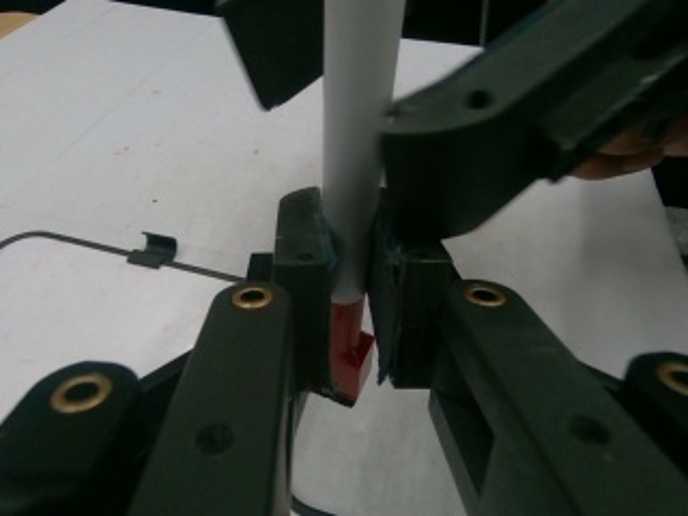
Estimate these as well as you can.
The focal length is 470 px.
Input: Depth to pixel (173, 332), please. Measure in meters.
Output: Its depth is about 0.185 m.
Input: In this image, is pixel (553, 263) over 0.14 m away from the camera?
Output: Yep
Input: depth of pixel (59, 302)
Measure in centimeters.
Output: It's about 19.1 cm away.
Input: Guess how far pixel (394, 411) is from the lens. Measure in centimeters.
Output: 17.3 cm, roughly.
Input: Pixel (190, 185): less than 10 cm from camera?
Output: Nope
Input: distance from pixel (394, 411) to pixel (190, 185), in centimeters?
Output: roughly 16.5 cm
